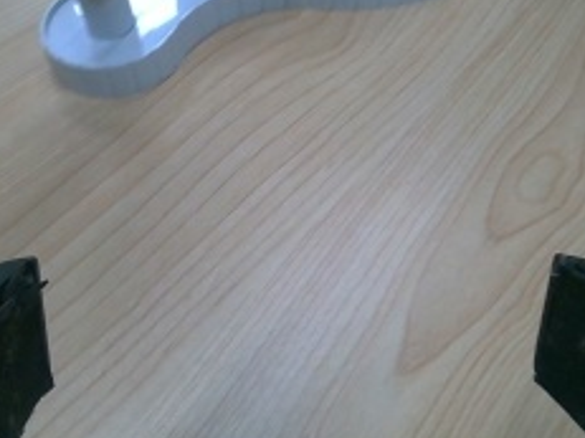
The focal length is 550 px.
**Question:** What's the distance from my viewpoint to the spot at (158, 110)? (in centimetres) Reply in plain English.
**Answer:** The z-distance from the camera to the spot at (158, 110) is 21.2 cm.

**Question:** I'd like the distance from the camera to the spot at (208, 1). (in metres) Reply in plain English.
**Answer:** From the lens, the spot at (208, 1) is about 0.228 m away.

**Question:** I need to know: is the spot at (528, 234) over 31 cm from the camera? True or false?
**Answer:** false

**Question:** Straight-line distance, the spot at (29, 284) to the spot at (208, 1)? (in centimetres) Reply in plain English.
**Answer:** Between the spot at (29, 284) and the spot at (208, 1), the distance is 17.5 cm.

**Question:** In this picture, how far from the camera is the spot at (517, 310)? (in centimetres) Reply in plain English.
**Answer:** Seen from the camera, the spot at (517, 310) lies at a depth of 17.2 cm.

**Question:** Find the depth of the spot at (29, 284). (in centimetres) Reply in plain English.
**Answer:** Measured from the camera, the spot at (29, 284) is 8.4 cm away.

